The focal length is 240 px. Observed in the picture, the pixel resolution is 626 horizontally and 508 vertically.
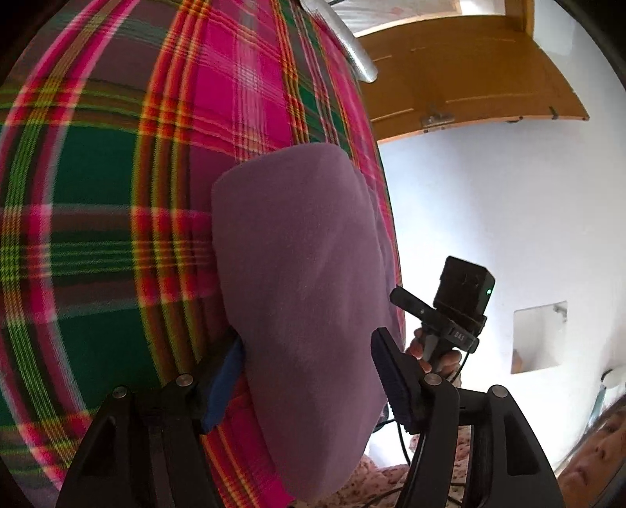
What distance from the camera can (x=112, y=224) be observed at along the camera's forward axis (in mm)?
73

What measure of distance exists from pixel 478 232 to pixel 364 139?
1.098 meters

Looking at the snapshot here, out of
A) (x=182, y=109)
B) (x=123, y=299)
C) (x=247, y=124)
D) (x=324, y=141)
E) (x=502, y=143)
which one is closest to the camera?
(x=123, y=299)

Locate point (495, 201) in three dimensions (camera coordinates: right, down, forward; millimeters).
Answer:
(1030, -373, 1022)

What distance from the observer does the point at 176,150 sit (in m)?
0.100

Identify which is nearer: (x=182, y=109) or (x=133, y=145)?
(x=133, y=145)

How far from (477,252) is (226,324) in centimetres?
139.9

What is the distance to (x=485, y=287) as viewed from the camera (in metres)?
0.249

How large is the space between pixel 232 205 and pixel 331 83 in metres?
0.340

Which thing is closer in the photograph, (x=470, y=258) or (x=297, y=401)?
(x=297, y=401)

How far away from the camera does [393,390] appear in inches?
3.28

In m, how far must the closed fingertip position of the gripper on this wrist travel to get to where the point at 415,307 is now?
0.151

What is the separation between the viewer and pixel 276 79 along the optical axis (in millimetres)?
180

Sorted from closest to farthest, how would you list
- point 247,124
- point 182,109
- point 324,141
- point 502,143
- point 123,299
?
1. point 123,299
2. point 182,109
3. point 247,124
4. point 324,141
5. point 502,143

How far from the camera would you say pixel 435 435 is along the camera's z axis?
0.161ft

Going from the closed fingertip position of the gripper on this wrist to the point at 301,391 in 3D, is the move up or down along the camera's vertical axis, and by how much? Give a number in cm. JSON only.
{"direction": "down", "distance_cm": 2.8}

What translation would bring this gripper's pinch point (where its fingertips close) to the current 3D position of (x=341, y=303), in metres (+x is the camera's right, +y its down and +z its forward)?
(0.017, -0.016, -0.001)

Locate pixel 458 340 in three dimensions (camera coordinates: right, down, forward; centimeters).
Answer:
(17.2, 8.6, 23.6)

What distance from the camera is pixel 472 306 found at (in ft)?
0.832

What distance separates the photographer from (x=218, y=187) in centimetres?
11.3

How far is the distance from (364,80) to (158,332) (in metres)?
0.768

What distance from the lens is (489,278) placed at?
24.9cm

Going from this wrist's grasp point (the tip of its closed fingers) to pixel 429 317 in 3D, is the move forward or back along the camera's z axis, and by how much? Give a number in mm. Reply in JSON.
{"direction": "forward", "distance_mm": 100}

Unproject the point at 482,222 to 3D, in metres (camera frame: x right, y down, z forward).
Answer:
(0.954, -0.256, 1.082)

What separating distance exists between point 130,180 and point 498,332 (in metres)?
1.579

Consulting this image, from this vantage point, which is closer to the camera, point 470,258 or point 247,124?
point 247,124

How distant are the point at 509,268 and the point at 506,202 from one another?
37.0 cm
